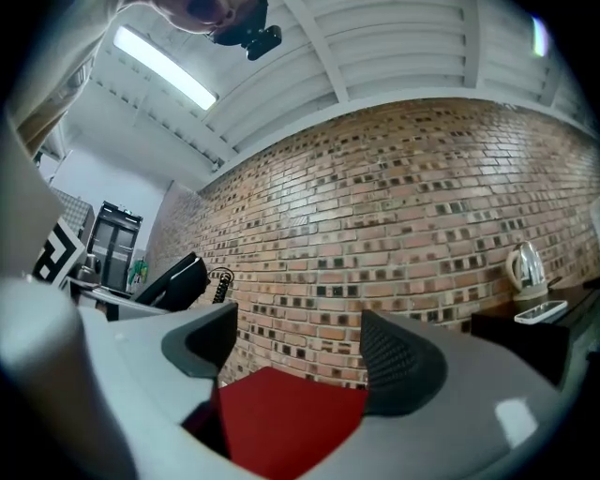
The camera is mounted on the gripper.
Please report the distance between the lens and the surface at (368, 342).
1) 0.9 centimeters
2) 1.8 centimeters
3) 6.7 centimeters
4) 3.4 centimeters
3) 6.7 centimeters
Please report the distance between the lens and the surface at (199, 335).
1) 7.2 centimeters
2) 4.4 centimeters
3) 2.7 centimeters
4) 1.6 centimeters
2) 4.4 centimeters
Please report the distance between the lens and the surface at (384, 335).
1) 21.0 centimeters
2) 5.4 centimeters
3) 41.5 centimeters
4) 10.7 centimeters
2) 5.4 centimeters
